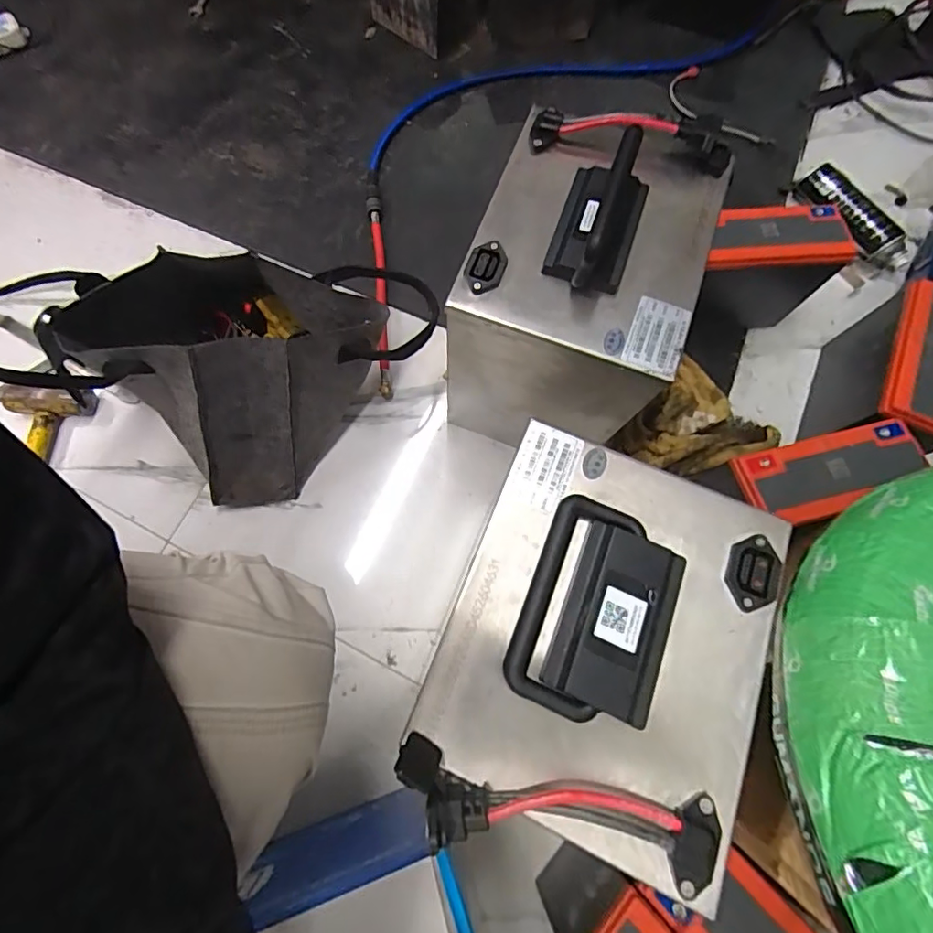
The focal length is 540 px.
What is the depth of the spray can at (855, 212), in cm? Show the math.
Endpoints: (806, 175), (900, 258)
Physical size ≈ 19.0 cm
Size in the image = √((900 - 806)² + (258 - 175)²) = 125 px
Distance = focal length × physical size / size in the image = 540 × 19.0 / 125 = 82.1 cm
